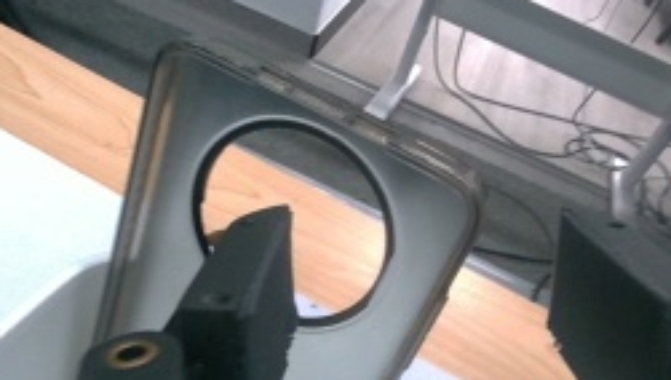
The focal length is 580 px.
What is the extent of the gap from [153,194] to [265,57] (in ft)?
5.323

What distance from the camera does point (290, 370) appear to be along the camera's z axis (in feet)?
0.506

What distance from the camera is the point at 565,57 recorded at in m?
1.540

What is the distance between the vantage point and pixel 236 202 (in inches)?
14.17

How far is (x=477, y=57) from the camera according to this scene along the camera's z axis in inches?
81.04

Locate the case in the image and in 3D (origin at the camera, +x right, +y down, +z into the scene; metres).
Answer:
(426,236), at (0.020, 0.010, 0.128)

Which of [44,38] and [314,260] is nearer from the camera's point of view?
[314,260]

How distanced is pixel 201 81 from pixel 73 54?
1532 mm

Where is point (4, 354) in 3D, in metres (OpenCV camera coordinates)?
(-0.080, 0.040, 0.144)

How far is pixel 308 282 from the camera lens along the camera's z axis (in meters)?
0.326

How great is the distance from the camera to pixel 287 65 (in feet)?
5.621

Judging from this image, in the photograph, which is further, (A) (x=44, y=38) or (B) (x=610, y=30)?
(B) (x=610, y=30)

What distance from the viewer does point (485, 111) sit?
5.936 ft

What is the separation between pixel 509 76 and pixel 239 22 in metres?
0.931

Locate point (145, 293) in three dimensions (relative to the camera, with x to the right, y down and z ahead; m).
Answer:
(-0.052, 0.029, 0.162)

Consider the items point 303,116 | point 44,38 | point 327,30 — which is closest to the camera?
point 303,116

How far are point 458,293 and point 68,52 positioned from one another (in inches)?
55.89

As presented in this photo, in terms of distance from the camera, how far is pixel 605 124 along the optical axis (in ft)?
6.422
